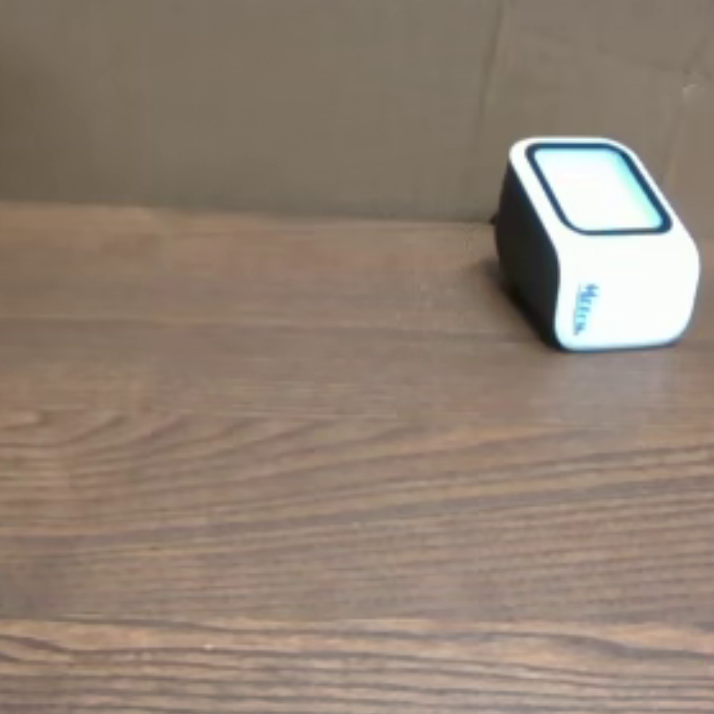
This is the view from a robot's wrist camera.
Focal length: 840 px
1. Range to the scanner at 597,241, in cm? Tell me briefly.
The scanner at 597,241 is at a depth of 46.1 cm.
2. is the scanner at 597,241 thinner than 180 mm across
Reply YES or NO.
YES
